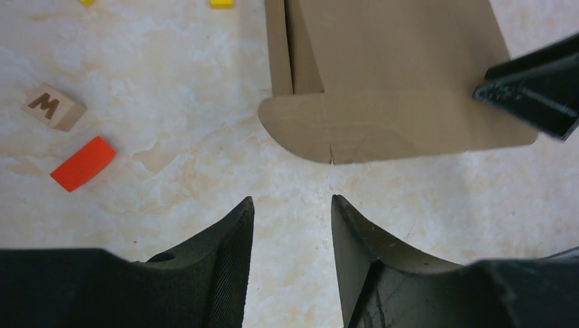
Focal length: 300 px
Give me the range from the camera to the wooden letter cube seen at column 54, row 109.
25.9 centimeters
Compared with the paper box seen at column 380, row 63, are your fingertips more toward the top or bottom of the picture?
Bottom
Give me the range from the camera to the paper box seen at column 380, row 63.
26.6 centimeters
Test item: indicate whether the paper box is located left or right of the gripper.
Right
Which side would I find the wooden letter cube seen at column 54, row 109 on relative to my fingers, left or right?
Left
